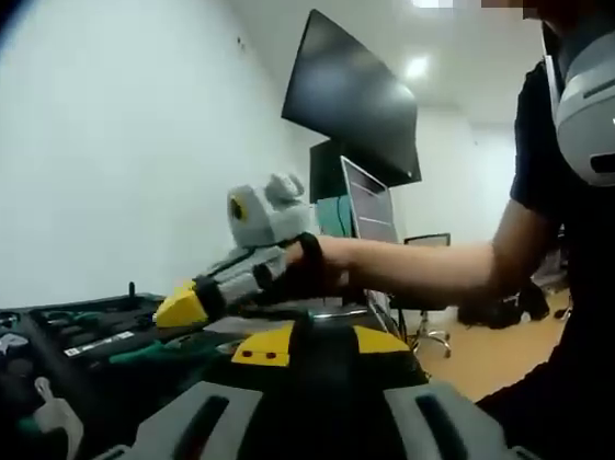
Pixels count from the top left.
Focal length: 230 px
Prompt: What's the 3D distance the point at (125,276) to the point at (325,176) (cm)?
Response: About 97.9 cm.

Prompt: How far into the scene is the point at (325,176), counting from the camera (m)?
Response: The camera is 1.149 m from the point at (325,176).

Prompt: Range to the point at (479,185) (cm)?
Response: Around 209.6 cm.

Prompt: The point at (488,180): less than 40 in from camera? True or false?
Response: False.

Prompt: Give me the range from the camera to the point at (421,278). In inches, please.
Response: Maybe 9.6 in.

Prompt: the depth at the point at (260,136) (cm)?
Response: Estimated at 153.4 cm.

